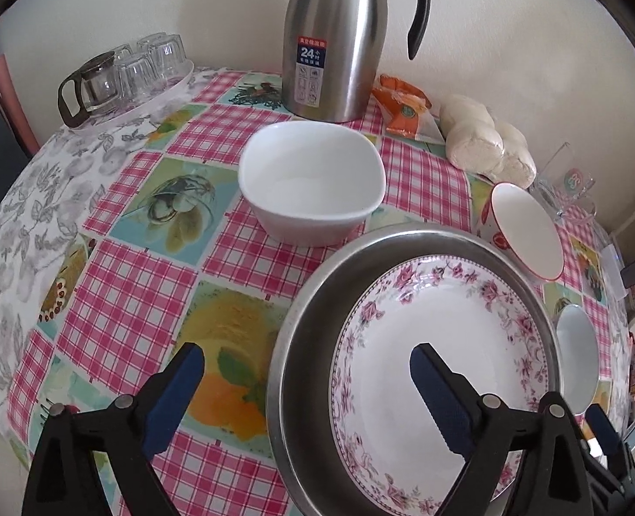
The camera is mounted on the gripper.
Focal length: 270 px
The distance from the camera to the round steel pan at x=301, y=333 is 13.5 cm.
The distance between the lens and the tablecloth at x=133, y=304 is 18.5 cm.
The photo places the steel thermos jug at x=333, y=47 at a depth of 23.1 cm.
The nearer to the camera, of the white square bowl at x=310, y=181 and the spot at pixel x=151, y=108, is the white square bowl at x=310, y=181.
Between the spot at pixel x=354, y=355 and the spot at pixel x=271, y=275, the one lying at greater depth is the spot at pixel x=271, y=275.
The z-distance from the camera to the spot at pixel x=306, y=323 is 13.9 cm.
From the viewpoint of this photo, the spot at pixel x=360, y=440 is 12.8 cm away.
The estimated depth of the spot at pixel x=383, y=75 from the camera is 34.2 cm.
